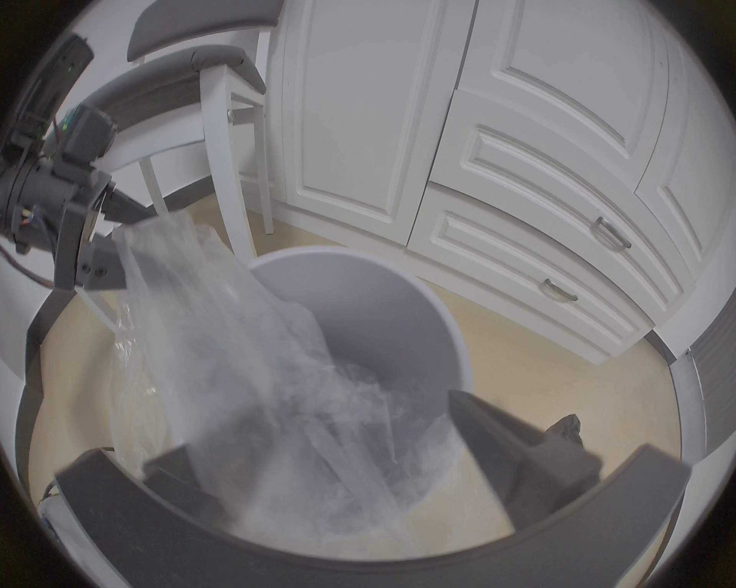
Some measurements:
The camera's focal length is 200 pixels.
The distance between the lens and the point at (521, 332) is 0.477 m.
The point at (376, 159) lies at a distance from the point at (473, 187) of about 0.212 m.
The distance from the camera to the point at (536, 184) is 0.264 m.
The point at (376, 159) is at a depth of 0.382 m.
